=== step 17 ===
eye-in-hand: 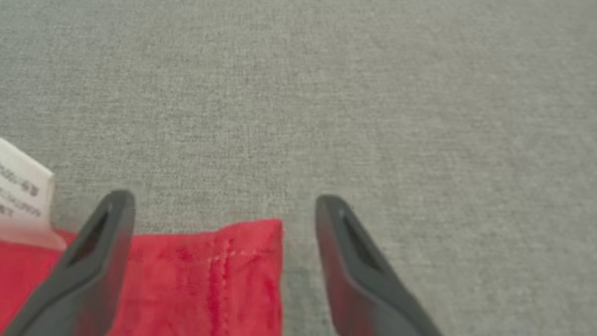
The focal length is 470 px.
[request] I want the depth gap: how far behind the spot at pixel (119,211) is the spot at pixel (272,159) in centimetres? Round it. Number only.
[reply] 6
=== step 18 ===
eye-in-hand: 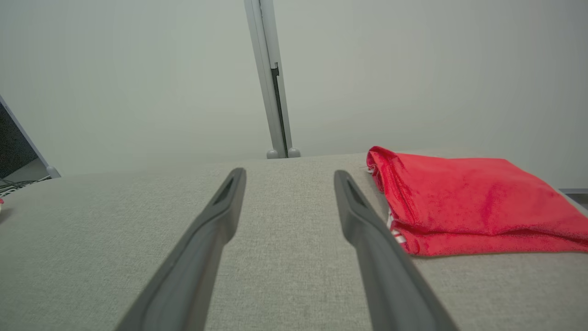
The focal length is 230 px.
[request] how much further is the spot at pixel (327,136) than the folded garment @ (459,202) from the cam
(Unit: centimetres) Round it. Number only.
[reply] 45
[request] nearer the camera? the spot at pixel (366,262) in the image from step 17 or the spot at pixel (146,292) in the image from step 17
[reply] spot at pixel (366,262) in the image from step 17
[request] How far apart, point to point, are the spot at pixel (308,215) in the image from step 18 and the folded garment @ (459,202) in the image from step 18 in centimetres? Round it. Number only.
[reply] 16
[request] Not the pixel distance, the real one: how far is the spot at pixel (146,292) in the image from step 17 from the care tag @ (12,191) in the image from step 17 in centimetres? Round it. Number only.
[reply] 4
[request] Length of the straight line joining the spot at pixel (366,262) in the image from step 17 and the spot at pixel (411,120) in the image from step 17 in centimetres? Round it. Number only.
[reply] 9
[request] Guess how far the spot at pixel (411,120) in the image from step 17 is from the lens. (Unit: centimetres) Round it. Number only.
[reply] 17
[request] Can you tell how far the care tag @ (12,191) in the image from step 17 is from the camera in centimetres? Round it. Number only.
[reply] 10
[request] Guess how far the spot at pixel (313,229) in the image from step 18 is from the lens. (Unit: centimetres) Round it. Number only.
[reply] 25
